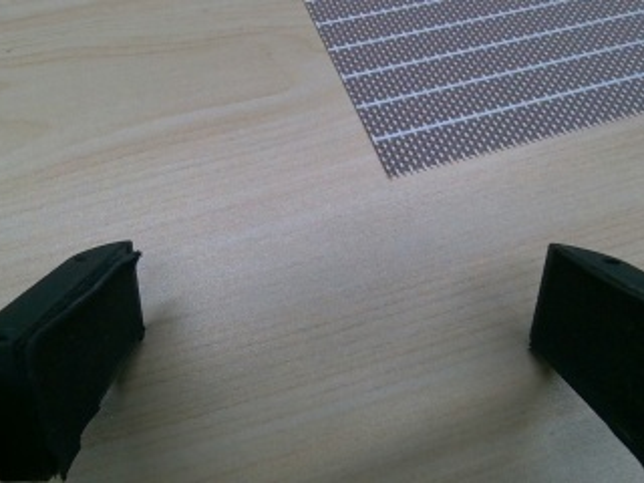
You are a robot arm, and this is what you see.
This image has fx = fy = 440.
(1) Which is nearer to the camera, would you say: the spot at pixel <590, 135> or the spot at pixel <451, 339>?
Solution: The spot at pixel <451, 339>
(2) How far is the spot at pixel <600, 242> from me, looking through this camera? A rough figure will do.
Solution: Approximately 0.11 m
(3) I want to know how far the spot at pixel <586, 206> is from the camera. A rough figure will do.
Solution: Approximately 0.12 m
